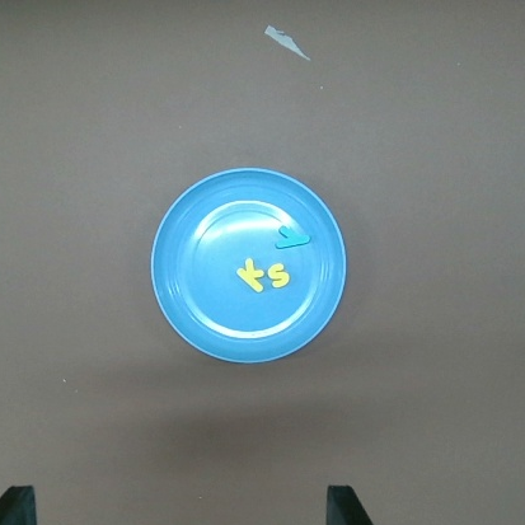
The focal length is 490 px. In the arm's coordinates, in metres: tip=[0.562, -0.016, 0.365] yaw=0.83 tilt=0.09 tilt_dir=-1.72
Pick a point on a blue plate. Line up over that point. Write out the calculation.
Blue plate: pixel (248, 261)
Spot straight below the gripper: (229, 322)
Gap right in the image ≈ 0.021 m
Gap up in the image ≈ 0.063 m
Image right, in the arm's axes = (cos(yaw), sin(yaw)) = (cos(0.83), sin(0.83)) = (0.675, 0.738)
Image up, in the arm's axes = (-sin(yaw), cos(yaw)) = (-0.738, 0.675)
Move = gap right × image right + gap up × image up = 0.021 × (0.675, 0.738) + 0.063 × (-0.738, 0.675) = (-0.032, 0.058) m
Goal = tip + move = (0.562, -0.016) + (-0.032, 0.058) = (0.530, 0.042) m
Length of the move = √((-0.032)² + 0.058²) = 0.066 m
Lined up before the move (within 0.02 m)? 0.066 ≥ 0.02, so no
